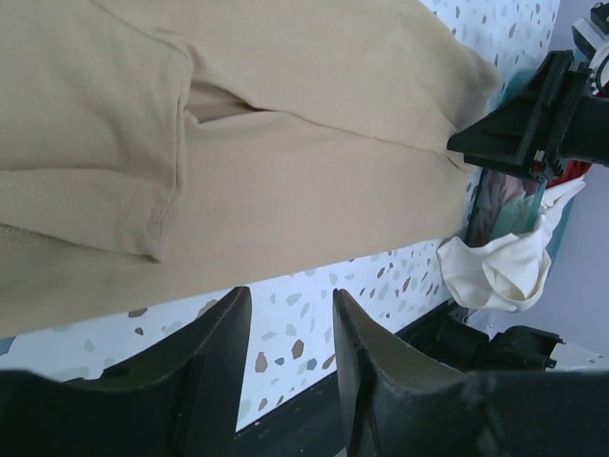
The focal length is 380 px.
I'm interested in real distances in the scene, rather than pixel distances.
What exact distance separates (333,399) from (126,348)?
0.237m

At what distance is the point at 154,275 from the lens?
0.209 metres

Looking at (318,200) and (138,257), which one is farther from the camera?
(318,200)

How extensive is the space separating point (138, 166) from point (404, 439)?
0.532 ft

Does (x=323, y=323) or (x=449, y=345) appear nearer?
(x=323, y=323)

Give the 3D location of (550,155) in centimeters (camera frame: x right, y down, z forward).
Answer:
(22.4, -6.6, 33.4)

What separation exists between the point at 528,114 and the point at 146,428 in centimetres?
39.7

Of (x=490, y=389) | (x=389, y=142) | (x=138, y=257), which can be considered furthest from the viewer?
(x=389, y=142)

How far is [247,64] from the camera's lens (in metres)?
0.212

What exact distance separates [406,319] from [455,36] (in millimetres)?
324

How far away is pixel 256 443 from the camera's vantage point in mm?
307

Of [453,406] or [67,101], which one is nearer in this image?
[453,406]

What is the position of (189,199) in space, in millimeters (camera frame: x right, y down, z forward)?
(-65, -16, 211)

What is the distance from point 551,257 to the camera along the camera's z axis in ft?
2.149

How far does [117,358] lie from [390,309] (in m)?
0.299

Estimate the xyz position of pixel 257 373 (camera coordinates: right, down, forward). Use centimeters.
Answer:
(-3.7, 11.3, 29.1)

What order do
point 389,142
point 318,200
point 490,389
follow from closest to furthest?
point 490,389 < point 318,200 < point 389,142

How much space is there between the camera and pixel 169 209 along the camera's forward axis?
0.184 m

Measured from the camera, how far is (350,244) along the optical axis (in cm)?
33.5

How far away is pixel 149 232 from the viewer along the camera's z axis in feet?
0.574

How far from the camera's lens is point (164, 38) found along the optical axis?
0.165 m

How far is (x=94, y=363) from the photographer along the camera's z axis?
19.7cm

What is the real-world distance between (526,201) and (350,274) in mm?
288
